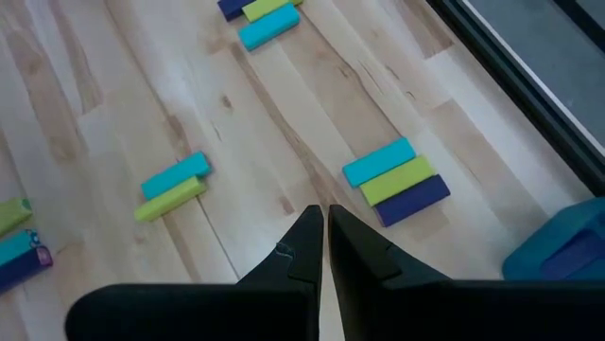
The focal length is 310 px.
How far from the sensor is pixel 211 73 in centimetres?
38.0

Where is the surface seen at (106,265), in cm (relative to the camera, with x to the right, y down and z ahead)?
(-21.3, 10.7, 33.4)

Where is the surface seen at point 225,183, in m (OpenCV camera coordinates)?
(-0.085, 0.018, 0.346)

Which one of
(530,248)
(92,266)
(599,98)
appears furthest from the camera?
(599,98)

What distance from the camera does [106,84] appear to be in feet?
1.270

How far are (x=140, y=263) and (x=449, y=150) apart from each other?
0.359 m

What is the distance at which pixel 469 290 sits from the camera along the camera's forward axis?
36 mm

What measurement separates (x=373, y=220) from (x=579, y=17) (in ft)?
5.223

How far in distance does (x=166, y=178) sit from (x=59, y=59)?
0.240 meters

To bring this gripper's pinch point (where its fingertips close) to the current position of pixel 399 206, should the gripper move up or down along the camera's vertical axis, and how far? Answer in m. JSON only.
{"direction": "down", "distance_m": 0.022}

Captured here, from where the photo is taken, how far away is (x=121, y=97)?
38.1 centimetres

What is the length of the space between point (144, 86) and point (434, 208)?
1.217 ft

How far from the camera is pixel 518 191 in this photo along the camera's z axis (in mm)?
321

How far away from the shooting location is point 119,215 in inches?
13.61

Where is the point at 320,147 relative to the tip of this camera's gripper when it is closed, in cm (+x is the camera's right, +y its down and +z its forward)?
(1.2, -4.1, 23.9)

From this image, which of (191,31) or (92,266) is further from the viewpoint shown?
(191,31)

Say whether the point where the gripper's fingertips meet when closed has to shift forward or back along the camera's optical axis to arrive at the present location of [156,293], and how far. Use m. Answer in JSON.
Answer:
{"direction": "back", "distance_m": 0.075}

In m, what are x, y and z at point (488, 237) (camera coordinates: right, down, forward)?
(0.192, 0.071, 0.313)

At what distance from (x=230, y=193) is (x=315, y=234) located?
275 millimetres

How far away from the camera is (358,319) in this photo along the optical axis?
7.3 cm

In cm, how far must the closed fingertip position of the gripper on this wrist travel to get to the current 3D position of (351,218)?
1.7

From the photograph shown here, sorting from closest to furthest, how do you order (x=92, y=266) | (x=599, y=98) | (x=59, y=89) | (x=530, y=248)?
(x=530, y=248) < (x=92, y=266) < (x=59, y=89) < (x=599, y=98)

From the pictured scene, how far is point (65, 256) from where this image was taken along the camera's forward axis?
0.340 metres

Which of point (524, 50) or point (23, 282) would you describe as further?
point (524, 50)

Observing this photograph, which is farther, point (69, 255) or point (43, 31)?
point (43, 31)

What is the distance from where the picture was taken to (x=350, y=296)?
3.12 inches

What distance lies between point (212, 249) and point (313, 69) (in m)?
0.237
